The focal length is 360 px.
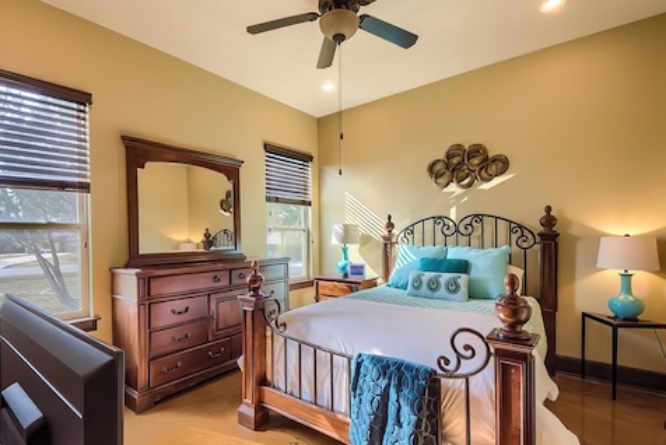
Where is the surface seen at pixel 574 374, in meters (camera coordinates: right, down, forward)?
(2.11, 1.34, 3.25)

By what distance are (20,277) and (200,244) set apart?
1.38 m

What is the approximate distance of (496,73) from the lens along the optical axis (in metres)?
3.68

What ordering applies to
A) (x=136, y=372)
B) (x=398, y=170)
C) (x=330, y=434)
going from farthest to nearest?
(x=398, y=170), (x=136, y=372), (x=330, y=434)

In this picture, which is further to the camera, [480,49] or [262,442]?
[480,49]

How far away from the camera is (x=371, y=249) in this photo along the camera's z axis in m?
4.48

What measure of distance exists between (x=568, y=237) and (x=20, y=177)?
429 centimetres

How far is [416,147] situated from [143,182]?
283cm

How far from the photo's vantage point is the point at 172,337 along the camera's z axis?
2.77 m

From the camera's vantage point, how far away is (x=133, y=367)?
2.59 meters

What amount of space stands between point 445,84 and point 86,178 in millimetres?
3515

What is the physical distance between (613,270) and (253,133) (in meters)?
3.66

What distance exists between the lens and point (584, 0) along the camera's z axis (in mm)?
2747

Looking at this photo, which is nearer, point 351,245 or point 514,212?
point 514,212

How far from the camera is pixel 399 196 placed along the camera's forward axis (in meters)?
4.27

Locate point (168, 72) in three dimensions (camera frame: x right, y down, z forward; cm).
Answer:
(-149, -135, 325)

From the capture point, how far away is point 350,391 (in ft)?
6.43

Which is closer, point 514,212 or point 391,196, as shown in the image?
point 514,212

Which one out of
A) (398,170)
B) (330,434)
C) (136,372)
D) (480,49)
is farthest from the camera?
(398,170)

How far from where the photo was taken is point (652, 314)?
2.98 m

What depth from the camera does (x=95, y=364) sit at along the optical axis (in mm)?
584

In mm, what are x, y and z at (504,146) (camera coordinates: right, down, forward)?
(1651, -734, 3618)

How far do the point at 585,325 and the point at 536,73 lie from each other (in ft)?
7.53
